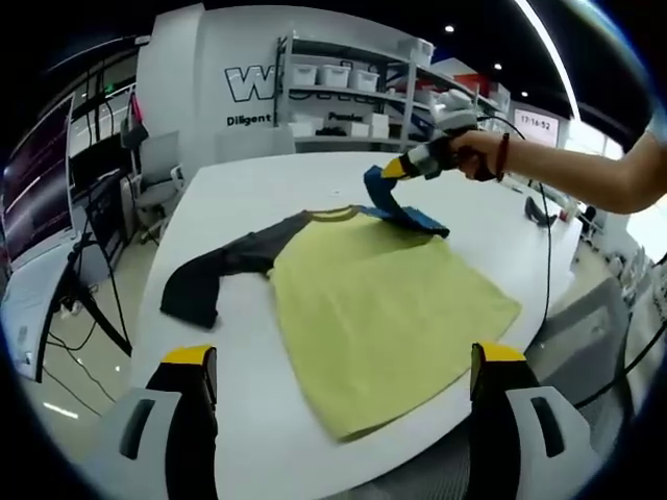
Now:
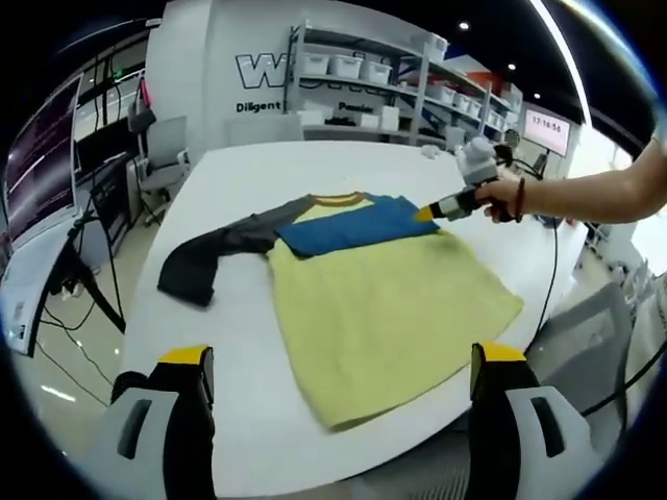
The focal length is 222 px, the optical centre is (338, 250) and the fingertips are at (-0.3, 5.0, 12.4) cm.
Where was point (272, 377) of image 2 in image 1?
[279, 393]
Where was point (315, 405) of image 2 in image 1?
[322, 418]
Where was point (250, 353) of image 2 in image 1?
[257, 371]
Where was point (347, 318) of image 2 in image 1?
[349, 332]
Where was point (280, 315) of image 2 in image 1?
[284, 333]
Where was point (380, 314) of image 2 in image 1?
[381, 326]
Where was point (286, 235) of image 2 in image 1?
[284, 253]
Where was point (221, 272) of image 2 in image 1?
[223, 293]
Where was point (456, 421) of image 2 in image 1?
[460, 425]
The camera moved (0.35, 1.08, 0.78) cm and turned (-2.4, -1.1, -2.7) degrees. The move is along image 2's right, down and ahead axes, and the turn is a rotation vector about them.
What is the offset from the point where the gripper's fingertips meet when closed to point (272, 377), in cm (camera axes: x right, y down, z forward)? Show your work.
Match in image 1: (279, 393)
Lens distortion: too large to triangulate
Depth ≈ 18.9 cm
Right of the camera ≈ -6.6 cm
Down from the camera ≈ 12.8 cm
From the fingertips = (right, down, depth) - fingertips = (-6.6, 12.8, 18.9) - (-0.3, 5.0, 12.4) = (-6.3, 7.8, 6.5) cm
Between the fingers? no
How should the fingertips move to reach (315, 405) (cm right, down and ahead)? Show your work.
Match in image 1: (322, 418)
Lens distortion: too large to triangulate
Depth ≈ 17.0 cm
Right of the camera ≈ -2.2 cm
Down from the camera ≈ 14.6 cm
From the fingertips = (right, down, depth) - fingertips = (-2.2, 14.6, 17.0) - (-0.3, 5.0, 12.4) = (-1.9, 9.6, 4.6) cm
Between the fingers? no
